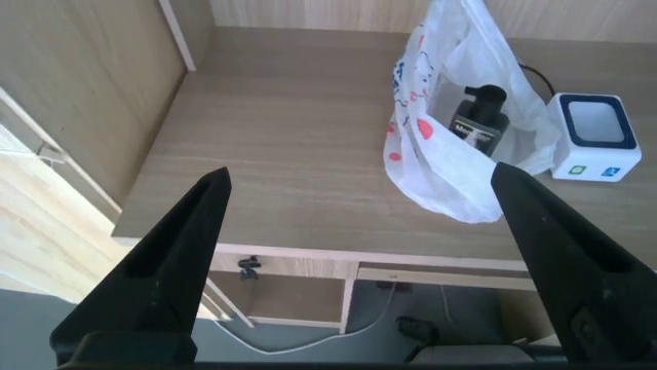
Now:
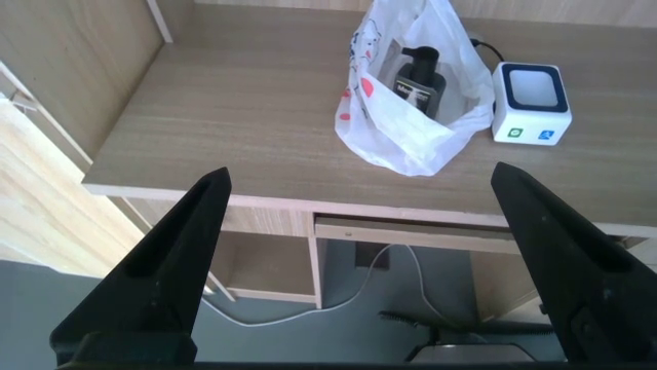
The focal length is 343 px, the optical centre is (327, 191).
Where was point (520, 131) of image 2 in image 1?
[583, 168]
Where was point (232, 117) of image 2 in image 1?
[268, 155]
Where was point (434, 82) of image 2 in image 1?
[497, 122]
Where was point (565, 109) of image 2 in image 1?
[633, 145]
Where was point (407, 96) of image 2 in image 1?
[465, 136]
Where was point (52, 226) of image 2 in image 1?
[68, 265]
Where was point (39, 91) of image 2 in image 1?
[67, 142]
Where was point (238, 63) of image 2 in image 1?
[268, 92]
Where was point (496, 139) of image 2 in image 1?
[555, 176]
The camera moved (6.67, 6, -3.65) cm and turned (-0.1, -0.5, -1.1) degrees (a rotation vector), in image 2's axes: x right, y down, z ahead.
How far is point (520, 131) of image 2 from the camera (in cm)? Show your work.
Same point in image 1: (583, 168)
Lens distortion: small
With the camera's turn undone = (583, 168) rotated by (0.1, 0.5, 1.1) degrees = (588, 172)
Parallax in x = 588 - 520 = 68 px
Pixels from centre = 588 - 327 = 261 px
Depth = (focal length * move right - pixels from centre * move ahead) / parallax = (343 * 6.67 - 261 * (-3.65)) / 68 = (2287.81 - (-952.65)) / 68 = 3240.46 / 68 = 47.7 cm
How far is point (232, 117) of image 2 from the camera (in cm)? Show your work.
Same point in image 1: (268, 155)
Lens distortion: small
With the camera's turn undone = (268, 155) rotated by (0.1, 0.5, 1.1) degrees = (272, 153)
Parallax in x = 272 - 232 = 40 px
Pixels from centre = 272 - 327 = -55 px
Depth = (focal length * move right - pixels from centre * move ahead) / parallax = (343 * 6.67 - (-55) * (-3.65)) / 40 = (2287.81 - 200.75) / 40 = 2087.06 / 40 = 52.2 cm
